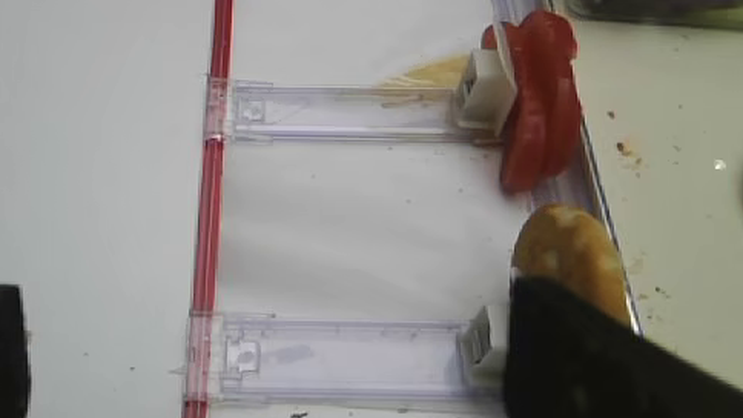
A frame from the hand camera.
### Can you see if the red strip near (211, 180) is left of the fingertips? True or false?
true

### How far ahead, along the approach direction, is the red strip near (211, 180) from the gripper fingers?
24.5 cm

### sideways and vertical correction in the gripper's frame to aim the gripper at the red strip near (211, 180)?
2.4 cm left, 7.7 cm down

